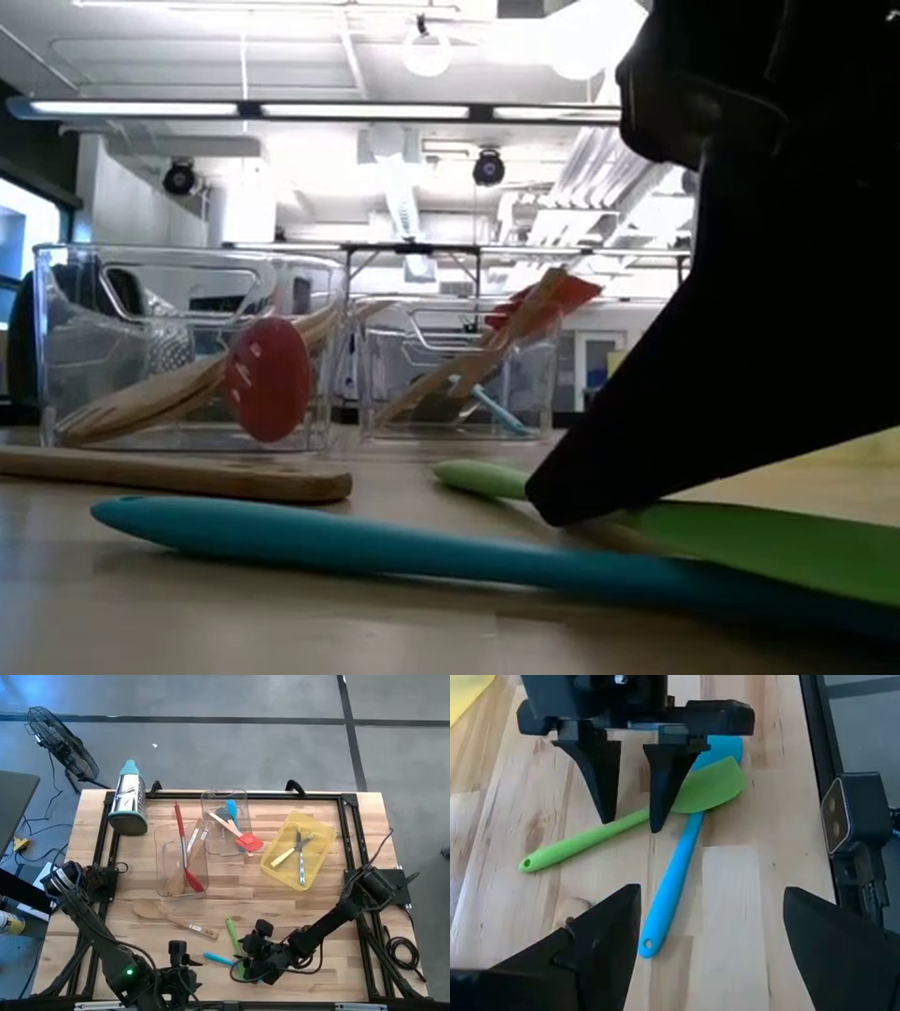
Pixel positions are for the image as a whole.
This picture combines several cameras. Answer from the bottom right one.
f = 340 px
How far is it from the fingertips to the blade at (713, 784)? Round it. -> The distance separating the blade at (713, 784) from the fingertips is 8 in.
